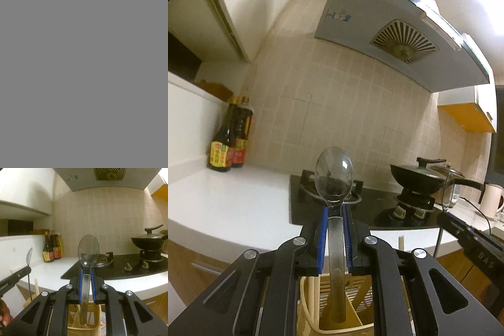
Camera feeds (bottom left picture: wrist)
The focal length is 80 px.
- Is the lidded black wok at (150,241) nearer than 800 millimeters to the camera or not? Return a boolean.
- True
- In this photo, does the metal spoon at (88,250) lie less than 60 millimeters from the point the shot was taken from? Return a boolean.
- False
- Estimate the real-world distance between the spot at (77,246) and the lidded black wok at (150,241). Tell me briefly.
- About 671 millimeters apart.
- distance from the spot at (131,245) to the metal spoon at (88,250)? Tell me briefly.
- Just about 745 millimeters.
- Please tell me the depth of the spot at (77,246) as seen from the camera. Tell me briefly.
- That's 831 millimeters.
